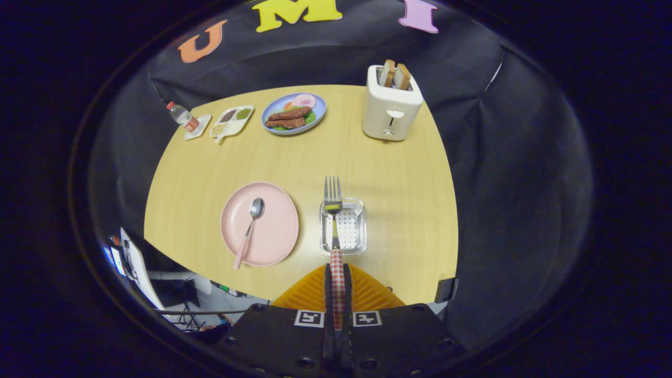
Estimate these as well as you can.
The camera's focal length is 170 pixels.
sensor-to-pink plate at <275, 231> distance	35.2 cm
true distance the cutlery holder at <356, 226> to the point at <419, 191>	18.9 cm
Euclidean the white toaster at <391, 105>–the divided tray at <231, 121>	51.2 cm
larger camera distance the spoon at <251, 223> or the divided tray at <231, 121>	The divided tray
